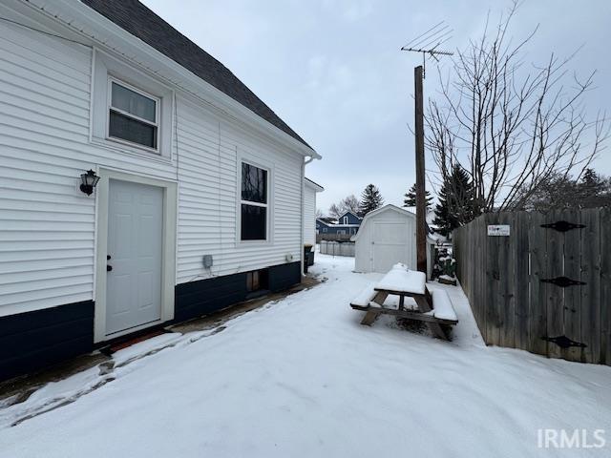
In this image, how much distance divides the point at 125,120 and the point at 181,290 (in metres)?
2.71

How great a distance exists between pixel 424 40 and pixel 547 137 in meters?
3.81

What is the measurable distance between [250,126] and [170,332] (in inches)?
169

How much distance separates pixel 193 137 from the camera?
4355 millimetres

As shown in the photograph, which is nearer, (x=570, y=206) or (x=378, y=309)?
(x=378, y=309)

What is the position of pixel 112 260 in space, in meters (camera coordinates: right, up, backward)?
(-2.64, -0.42, -3.35)

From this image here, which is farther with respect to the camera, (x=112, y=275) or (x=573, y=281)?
(x=112, y=275)

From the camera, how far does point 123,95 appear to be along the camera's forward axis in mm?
3496

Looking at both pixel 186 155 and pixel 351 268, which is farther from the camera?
pixel 351 268

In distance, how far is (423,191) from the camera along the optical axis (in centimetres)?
649

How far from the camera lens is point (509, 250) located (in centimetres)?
306

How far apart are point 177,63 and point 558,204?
29.4 ft

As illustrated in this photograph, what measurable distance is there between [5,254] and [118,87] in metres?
2.49

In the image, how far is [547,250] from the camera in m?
2.84

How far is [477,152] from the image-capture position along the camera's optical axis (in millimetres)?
5359

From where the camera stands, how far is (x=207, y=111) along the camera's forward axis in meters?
4.59

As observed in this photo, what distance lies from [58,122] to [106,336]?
2.70m

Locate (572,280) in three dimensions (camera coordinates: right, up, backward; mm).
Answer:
(2984, -571, -2744)

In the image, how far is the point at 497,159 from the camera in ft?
17.0

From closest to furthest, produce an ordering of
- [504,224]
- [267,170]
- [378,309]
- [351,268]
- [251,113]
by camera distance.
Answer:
[504,224], [378,309], [251,113], [267,170], [351,268]

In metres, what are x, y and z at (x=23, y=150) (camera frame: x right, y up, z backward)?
(-2.95, 0.82, -2.56)

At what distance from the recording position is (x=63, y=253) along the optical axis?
112 inches

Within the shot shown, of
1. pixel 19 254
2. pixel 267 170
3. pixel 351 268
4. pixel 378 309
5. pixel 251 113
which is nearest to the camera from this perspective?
pixel 19 254
